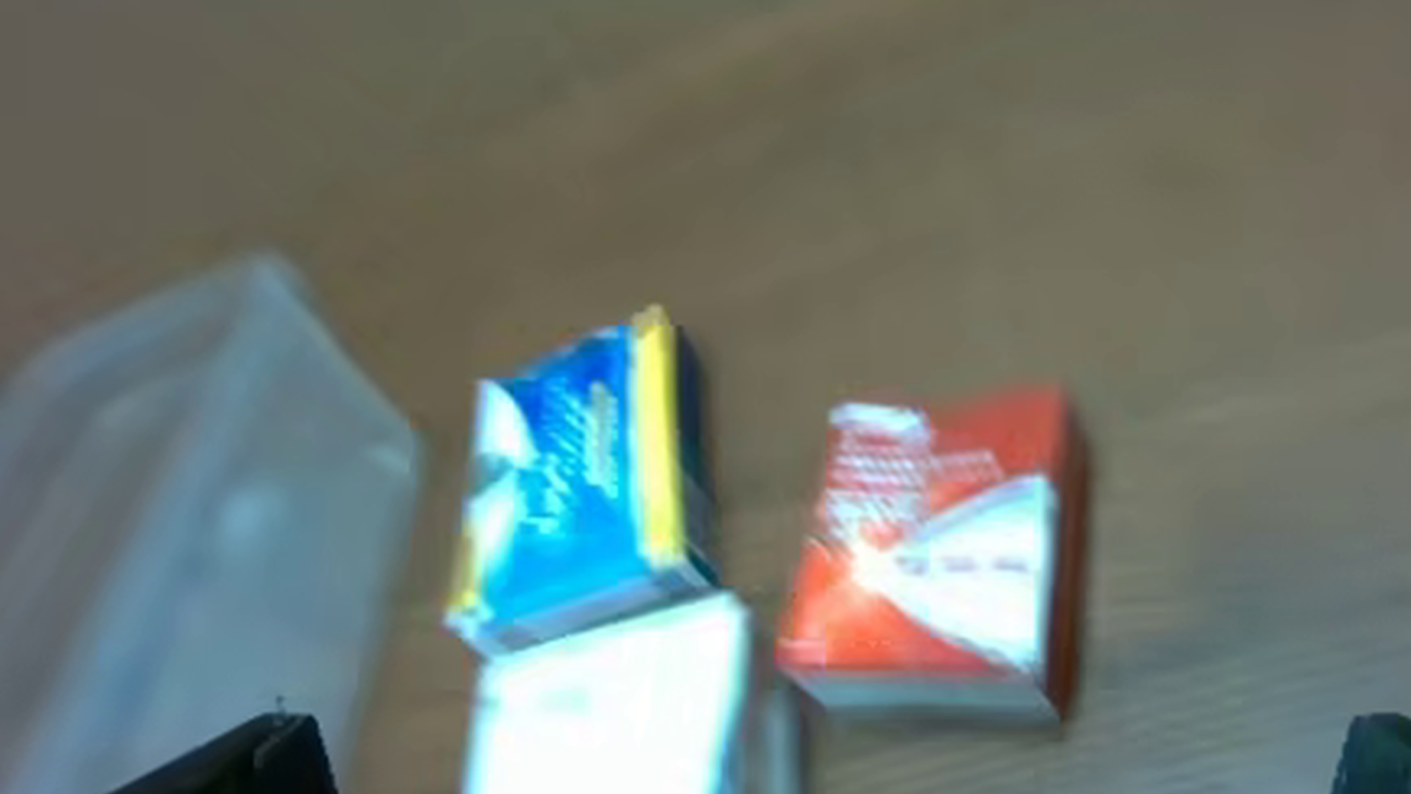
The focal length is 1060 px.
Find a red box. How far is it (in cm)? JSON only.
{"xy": [931, 619], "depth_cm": 26.6}
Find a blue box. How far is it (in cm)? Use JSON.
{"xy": [583, 548], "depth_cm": 33.2}
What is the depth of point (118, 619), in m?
0.287
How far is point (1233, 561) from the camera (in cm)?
27.4
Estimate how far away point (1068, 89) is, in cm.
43.7
